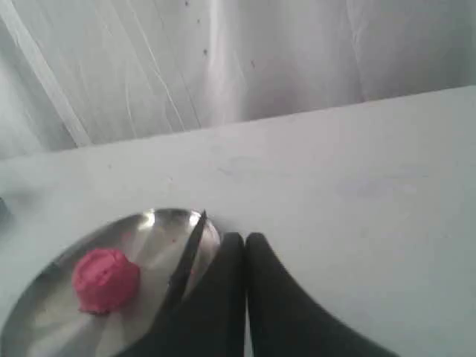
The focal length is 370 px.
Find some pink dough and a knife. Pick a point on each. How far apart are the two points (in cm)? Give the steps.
Pink dough: pixel (105, 280), depth ≈ 42.4 cm
Knife: pixel (187, 259), depth ≈ 46.0 cm
Difference across the image ≈ 9.1 cm
Depth difference = 46.0 - 42.4 = 3.6 cm
Distance = √(difference across the image² + depth difference²) = √(9.1² + 3.6²) = 9.8 cm
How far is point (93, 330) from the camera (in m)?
0.404
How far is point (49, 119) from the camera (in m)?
1.058
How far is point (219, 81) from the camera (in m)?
0.838
